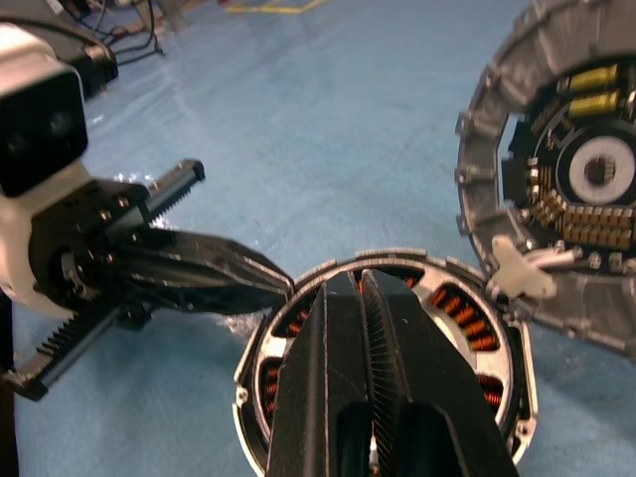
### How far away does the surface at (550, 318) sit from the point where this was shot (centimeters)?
11.5

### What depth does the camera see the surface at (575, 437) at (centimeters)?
12.2

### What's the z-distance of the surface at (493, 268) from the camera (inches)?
5.1

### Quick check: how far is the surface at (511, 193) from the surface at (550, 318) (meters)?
0.040

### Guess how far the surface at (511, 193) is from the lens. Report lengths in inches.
4.9

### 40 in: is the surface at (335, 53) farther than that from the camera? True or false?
False

